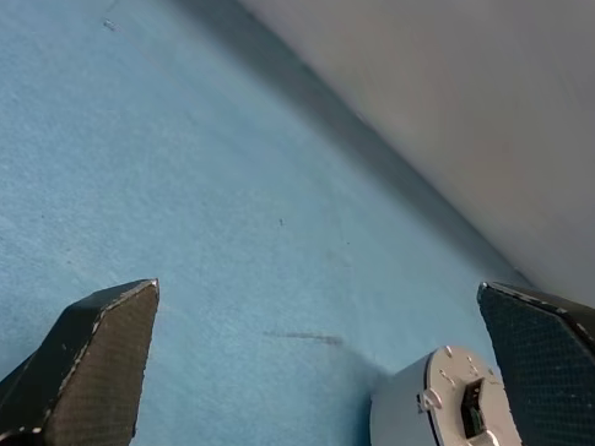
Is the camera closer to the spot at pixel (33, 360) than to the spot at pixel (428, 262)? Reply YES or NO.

YES

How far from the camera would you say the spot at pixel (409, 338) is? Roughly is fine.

Approximately 261 mm

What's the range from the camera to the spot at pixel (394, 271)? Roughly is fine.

Approximately 307 mm

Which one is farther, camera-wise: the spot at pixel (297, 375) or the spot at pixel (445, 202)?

The spot at pixel (445, 202)

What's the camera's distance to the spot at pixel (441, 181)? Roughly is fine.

Approximately 513 mm

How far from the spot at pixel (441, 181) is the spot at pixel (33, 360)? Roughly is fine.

Approximately 489 mm

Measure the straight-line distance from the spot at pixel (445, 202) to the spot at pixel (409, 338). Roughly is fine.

Approximately 281 mm

